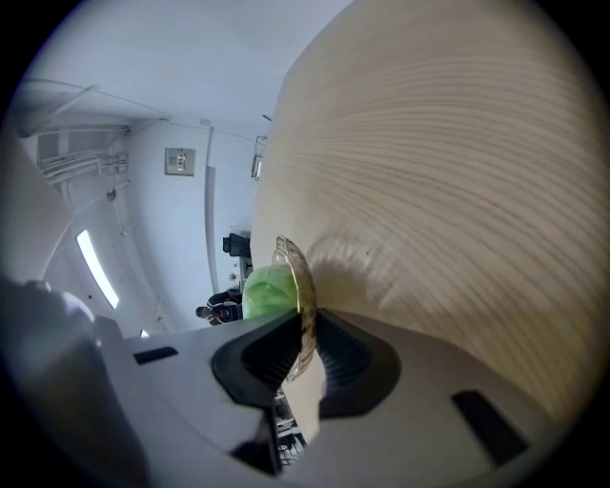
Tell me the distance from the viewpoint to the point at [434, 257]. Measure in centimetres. It's about 6.5 centimetres away.
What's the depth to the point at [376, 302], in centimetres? It's about 10.0 centimetres away.
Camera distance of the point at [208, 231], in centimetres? Close to 250.6 centimetres.
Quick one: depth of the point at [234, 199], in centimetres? 243.0 centimetres, roughly.
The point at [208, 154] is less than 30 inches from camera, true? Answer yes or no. no
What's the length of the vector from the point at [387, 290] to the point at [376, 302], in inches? Best guess: 0.6 inches.
